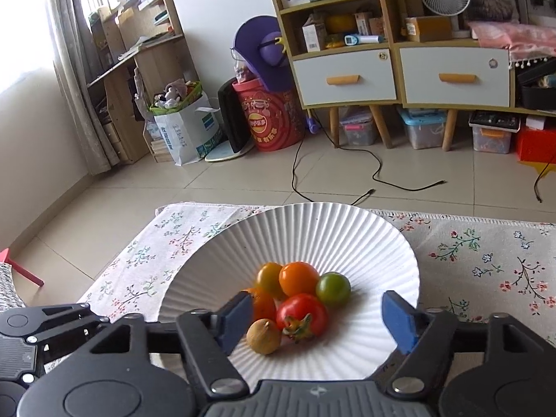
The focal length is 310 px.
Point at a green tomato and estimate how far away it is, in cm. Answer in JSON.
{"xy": [332, 289], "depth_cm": 21.6}
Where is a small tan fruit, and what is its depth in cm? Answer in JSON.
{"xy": [263, 336], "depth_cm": 19.7}
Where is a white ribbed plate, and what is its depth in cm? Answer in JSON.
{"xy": [360, 234], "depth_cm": 26.0}
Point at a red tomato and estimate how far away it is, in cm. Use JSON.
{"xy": [301, 314], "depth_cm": 20.0}
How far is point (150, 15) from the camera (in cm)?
138.7
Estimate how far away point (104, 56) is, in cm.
164.0
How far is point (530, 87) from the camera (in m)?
0.699
